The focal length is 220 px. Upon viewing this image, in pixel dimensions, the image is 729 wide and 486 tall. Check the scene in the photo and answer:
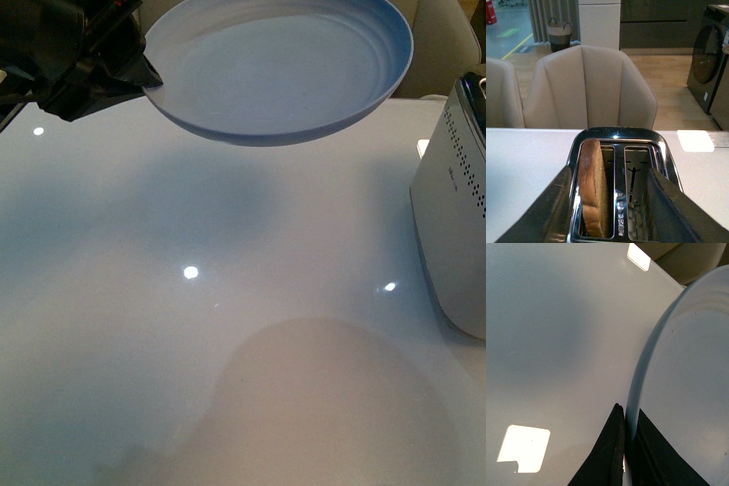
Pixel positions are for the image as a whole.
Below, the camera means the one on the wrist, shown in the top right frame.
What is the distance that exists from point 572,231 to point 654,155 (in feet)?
0.521

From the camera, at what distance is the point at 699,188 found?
1.655ft

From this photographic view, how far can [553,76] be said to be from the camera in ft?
2.580

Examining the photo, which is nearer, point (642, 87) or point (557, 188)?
point (557, 188)

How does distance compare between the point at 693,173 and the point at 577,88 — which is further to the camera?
the point at 577,88

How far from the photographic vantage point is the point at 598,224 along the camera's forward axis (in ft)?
0.766

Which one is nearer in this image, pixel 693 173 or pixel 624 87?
pixel 693 173

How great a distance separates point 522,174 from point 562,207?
496 millimetres

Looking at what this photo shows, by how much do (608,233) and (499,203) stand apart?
0.325 metres

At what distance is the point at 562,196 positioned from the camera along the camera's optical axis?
0.078 metres

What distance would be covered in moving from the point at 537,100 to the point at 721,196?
60.7 centimetres

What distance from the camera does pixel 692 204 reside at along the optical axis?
76 millimetres

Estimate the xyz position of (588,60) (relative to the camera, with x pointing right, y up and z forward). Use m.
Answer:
(-0.072, 0.235, 0.827)

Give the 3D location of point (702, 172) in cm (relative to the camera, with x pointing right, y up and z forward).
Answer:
(23.4, -12.7, 54.5)

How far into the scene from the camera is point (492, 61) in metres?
0.748

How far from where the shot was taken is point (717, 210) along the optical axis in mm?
461

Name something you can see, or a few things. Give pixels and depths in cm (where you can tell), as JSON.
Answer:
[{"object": "small label card", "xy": [727, 138], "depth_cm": 64.6}, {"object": "toaster", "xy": [619, 150], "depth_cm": 32.5}, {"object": "bread", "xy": [592, 189], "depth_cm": 22.7}, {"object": "dark appliance", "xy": [713, 43]}]

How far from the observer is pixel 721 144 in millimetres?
626
